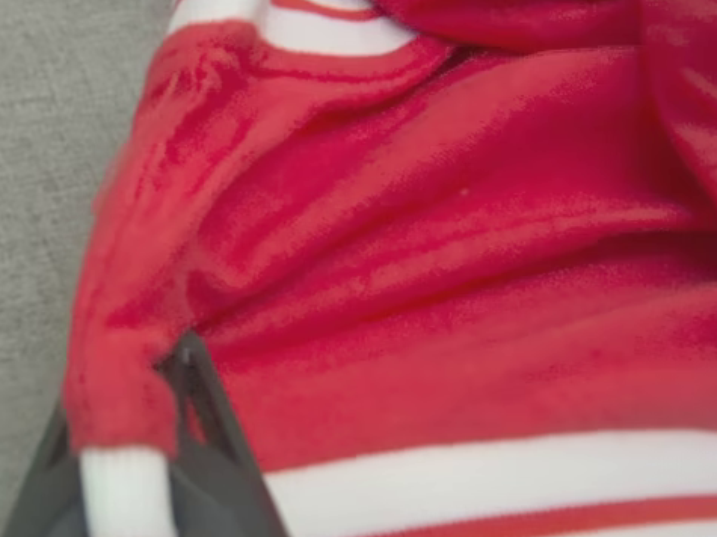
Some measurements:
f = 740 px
Is the spot at (73, 127) or the spot at (501, 380) the nearer one? Format: JSON Answer: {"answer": "spot at (501, 380)"}
In this picture, how far from the camera is the spot at (120, 300)? [millimeters] No need to be exact. Format: JSON Answer: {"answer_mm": 87}
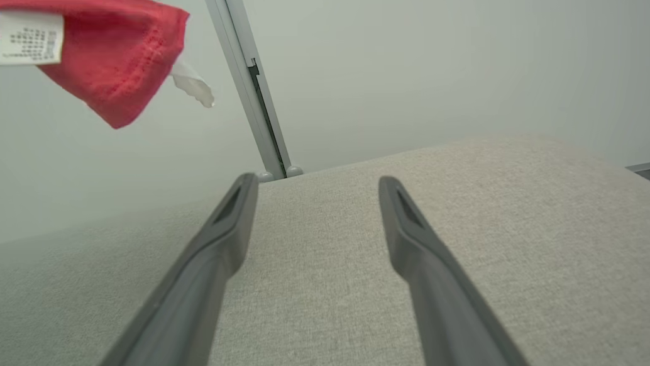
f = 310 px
Is the spot at (151, 145) or the spot at (545, 344) the nearer one? Format: JSON Answer: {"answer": "spot at (545, 344)"}
In this picture, how far from the camera is the spot at (564, 329)? [millimeters] No need to be exact. Format: JSON Answer: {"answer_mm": 181}
